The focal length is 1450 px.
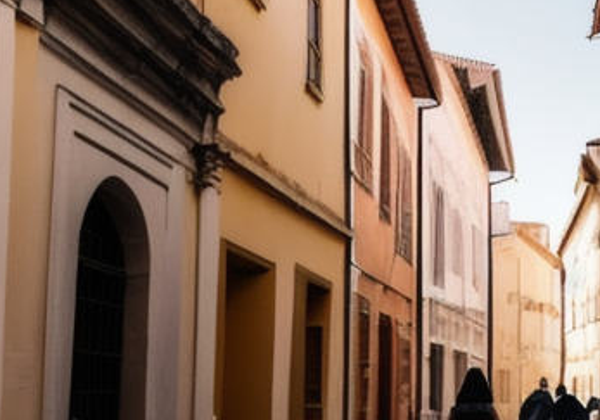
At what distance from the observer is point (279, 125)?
13.3 m

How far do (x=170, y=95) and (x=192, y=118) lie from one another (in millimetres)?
618

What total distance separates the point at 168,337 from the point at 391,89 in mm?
12803

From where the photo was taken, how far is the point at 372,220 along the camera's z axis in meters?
19.6

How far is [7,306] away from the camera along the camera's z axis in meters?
6.88

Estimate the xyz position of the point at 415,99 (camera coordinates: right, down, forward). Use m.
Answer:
(2.05, -1.96, 25.65)

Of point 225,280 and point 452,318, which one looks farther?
point 452,318

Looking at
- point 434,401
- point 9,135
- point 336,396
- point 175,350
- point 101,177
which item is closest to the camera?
point 9,135

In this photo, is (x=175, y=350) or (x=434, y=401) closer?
(x=175, y=350)

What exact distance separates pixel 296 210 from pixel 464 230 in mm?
19301

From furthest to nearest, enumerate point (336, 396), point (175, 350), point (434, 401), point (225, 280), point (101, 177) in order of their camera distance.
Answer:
point (434, 401), point (336, 396), point (225, 280), point (175, 350), point (101, 177)

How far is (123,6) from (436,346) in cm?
2045

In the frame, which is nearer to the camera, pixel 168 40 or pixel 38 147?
pixel 38 147

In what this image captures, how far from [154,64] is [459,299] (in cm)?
2279

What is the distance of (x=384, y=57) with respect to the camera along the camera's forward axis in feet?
70.4

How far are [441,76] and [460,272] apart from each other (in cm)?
518

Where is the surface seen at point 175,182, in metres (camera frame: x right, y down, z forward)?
(-0.86, -0.19, 10.01)

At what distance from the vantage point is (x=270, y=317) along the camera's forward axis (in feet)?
42.5

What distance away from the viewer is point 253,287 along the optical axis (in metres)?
12.9

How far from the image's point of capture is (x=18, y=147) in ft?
23.2

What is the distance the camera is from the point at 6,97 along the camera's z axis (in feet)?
21.5

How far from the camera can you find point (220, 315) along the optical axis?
11.4 meters

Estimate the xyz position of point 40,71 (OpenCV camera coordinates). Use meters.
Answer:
(-1.31, -0.70, 7.36)
